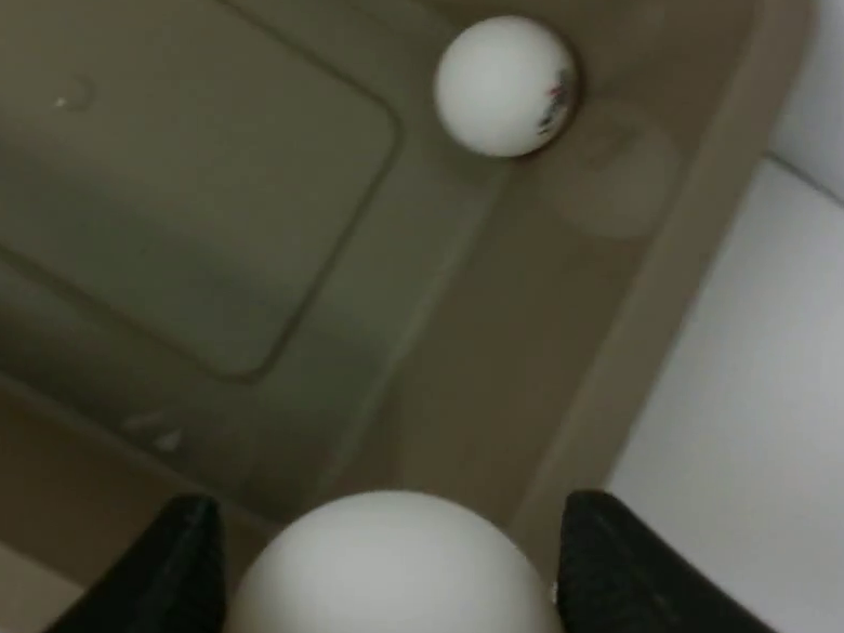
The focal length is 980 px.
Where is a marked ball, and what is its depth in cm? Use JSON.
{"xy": [505, 87], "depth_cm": 26.7}
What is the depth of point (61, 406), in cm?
26.7
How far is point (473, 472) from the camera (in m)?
0.222
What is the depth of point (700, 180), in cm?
21.8
